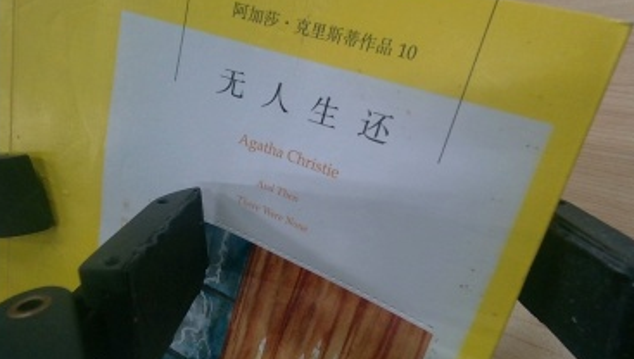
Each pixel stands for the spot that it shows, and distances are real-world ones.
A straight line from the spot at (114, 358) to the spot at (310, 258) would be 4 cm long.
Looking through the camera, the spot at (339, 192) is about 8 cm away.
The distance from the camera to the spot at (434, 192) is 7 cm.
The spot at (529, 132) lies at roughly 7 cm from the camera.
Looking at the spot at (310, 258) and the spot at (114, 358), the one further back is the spot at (310, 258).
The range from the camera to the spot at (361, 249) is 8 cm.
